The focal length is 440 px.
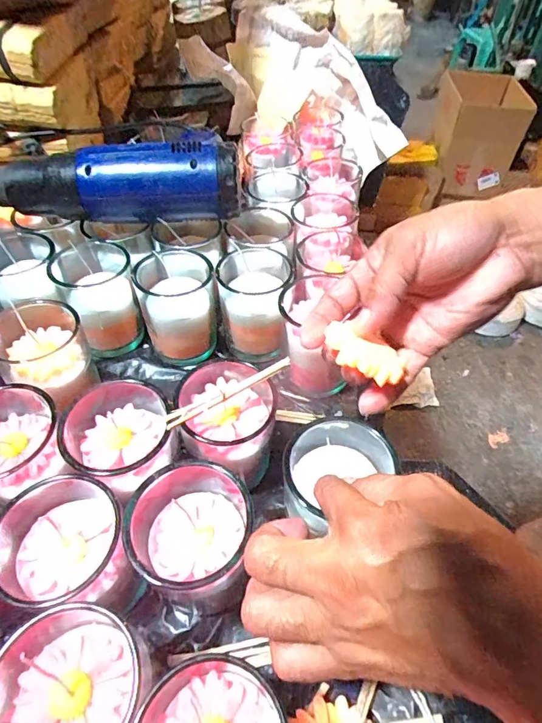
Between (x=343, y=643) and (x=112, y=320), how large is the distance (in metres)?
0.336

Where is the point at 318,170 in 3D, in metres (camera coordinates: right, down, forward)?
(0.062, -0.250, 0.575)

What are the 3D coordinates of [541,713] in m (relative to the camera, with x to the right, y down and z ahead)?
(0.103, 0.134, 0.167)

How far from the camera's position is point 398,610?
18.3 cm

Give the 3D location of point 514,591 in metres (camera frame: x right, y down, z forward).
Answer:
(0.099, 0.093, 0.178)

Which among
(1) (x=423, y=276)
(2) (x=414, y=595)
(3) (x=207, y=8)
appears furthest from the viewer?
(3) (x=207, y=8)

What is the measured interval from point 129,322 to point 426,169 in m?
1.522

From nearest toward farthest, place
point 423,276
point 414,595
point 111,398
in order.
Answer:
point 414,595 → point 423,276 → point 111,398

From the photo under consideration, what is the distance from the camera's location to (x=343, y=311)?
306mm

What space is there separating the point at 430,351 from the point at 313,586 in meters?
0.167

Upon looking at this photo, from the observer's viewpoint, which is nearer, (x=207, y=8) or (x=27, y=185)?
(x=27, y=185)

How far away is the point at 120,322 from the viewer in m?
0.431

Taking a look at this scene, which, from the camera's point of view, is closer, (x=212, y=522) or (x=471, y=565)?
(x=471, y=565)

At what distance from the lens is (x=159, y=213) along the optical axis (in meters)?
0.427

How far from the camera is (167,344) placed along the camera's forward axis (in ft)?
1.401

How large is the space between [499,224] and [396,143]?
471 mm

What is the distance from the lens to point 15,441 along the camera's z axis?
0.304m

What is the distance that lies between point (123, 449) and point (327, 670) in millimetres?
180

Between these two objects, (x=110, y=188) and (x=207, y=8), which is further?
(x=207, y=8)

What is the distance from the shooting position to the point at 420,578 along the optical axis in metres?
0.183

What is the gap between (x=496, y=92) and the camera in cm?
155.3

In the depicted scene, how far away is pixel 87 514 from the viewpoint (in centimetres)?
27.7

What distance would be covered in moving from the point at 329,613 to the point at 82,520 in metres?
0.164
